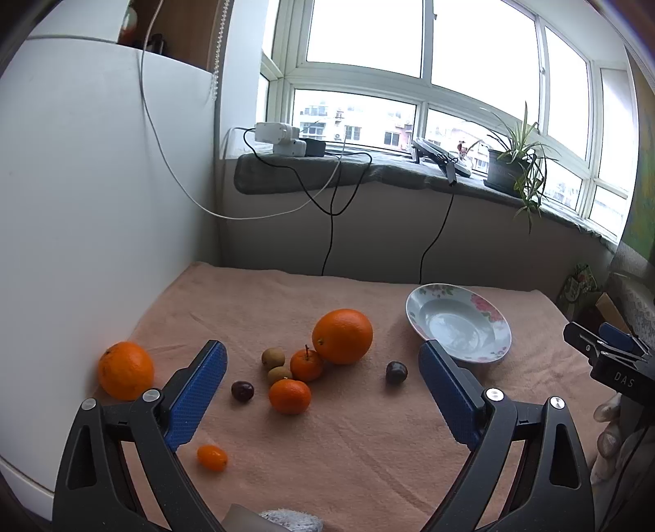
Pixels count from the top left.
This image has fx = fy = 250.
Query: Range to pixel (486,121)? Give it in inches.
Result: 39.2 inches.
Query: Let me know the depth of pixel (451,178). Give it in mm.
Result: 489 millimeters.
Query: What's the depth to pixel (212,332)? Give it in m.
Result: 0.311 meters.
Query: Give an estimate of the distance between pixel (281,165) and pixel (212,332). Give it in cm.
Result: 33.9 centimeters.
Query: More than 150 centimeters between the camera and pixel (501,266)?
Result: No.
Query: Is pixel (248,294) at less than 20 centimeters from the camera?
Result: No.
